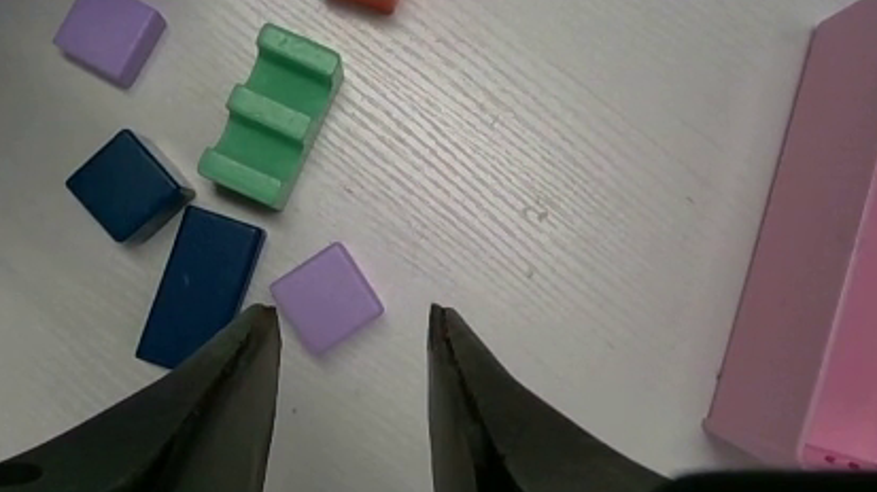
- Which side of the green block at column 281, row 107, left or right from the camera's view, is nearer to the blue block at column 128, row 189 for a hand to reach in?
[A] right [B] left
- B
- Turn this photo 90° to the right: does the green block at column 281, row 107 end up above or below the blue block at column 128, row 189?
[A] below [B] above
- A
